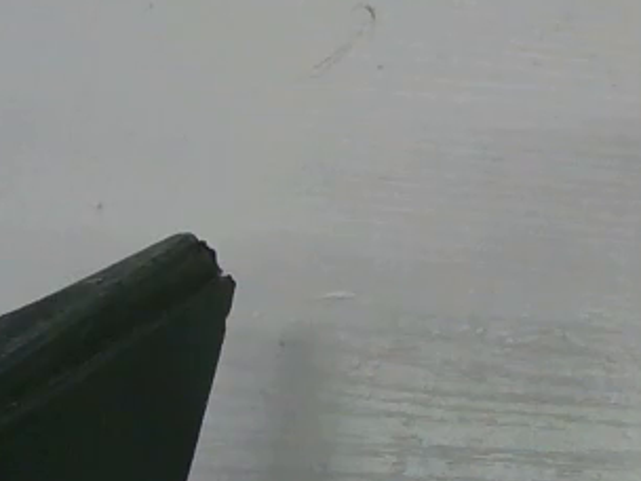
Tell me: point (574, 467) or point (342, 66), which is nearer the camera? point (574, 467)
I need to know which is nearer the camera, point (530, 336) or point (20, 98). point (530, 336)
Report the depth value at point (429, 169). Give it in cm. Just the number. 19.5
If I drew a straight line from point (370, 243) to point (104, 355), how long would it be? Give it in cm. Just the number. 8.8
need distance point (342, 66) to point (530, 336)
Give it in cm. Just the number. 7.5
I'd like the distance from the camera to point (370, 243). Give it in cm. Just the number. 19.3
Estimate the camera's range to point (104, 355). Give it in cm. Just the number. 11.3
